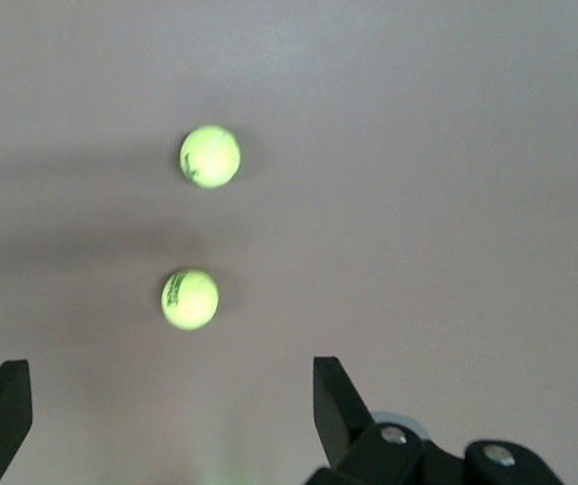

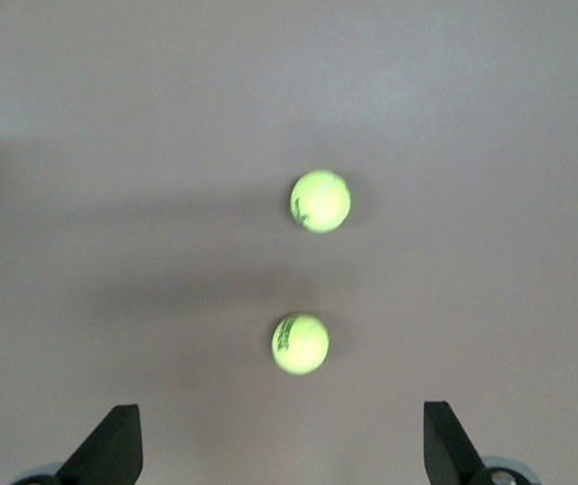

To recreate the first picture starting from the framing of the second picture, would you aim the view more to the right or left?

Right.

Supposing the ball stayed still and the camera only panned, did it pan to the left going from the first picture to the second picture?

Yes.

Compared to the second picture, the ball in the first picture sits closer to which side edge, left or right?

Left.

